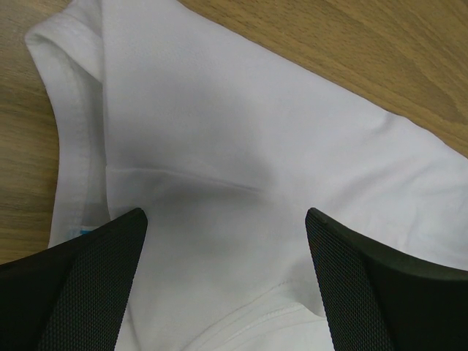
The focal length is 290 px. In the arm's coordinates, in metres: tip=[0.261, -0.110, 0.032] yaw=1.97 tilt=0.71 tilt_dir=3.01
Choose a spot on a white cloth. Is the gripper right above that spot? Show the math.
White cloth: at (189, 124)
Where the gripper would land: (215, 206)
Offset right in the image ≈ -0.013 m
Offset up in the image ≈ 0.046 m
Image right, in the arm's axes = (cos(yaw), sin(yaw)) = (cos(1.97), sin(1.97)) = (-0.389, 0.921)
Image up, in the arm's axes = (-sin(yaw), cos(yaw)) = (-0.921, -0.389)
Move = offset right × image right + offset up × image up = -0.013 × (-0.389, 0.921) + 0.046 × (-0.921, -0.389) = (-0.037, -0.030) m
Target = tip + move = (0.261, -0.110) + (-0.037, -0.030) = (0.224, -0.140) m
Distance to move = √((-0.037)² + (-0.030)²) = 0.048 m
Lined up (within 0.02 m)? 0.048 ≥ 0.02, so no
